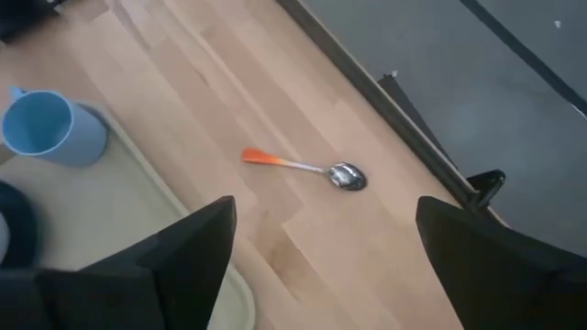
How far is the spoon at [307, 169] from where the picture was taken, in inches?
18.3in

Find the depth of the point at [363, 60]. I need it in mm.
1492mm

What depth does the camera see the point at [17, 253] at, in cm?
40.1cm

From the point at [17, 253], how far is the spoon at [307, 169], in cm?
42.3cm

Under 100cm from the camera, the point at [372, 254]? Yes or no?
yes

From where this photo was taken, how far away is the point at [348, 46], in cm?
150.4cm

